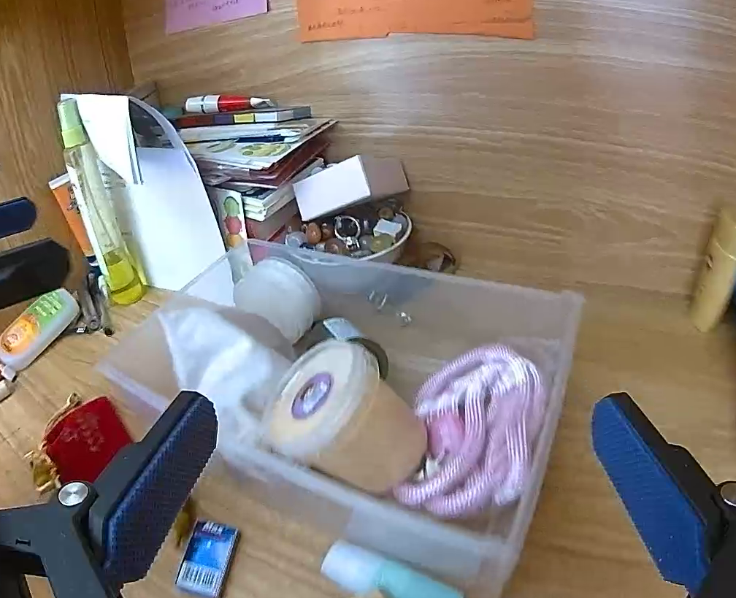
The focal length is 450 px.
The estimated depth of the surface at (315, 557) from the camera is 215 millimeters.
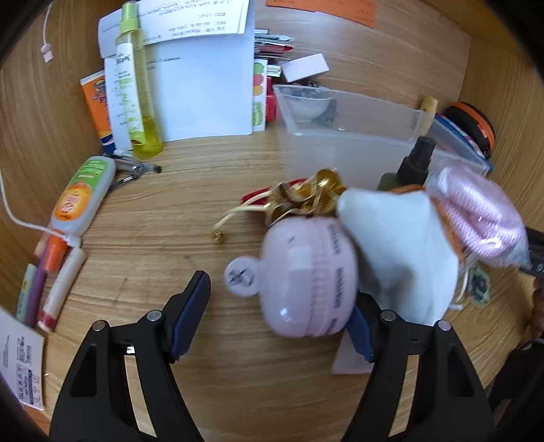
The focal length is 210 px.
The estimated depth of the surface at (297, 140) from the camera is 135 millimeters.
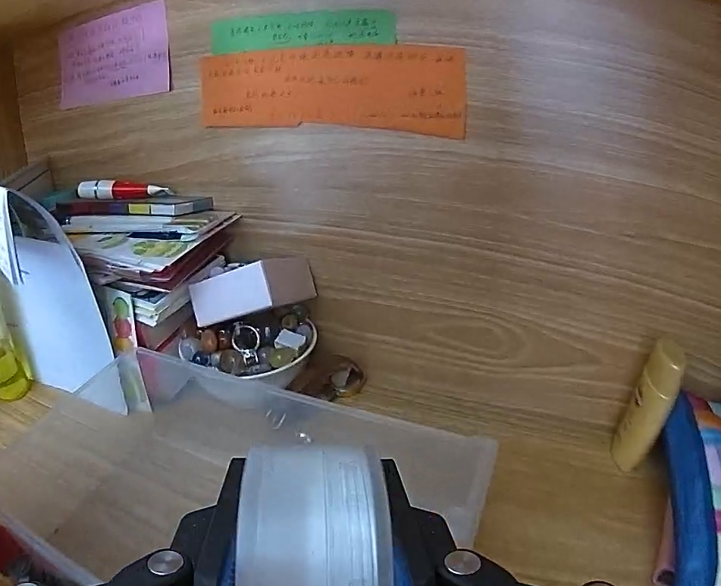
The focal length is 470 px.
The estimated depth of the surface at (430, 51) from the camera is 286 millimeters.
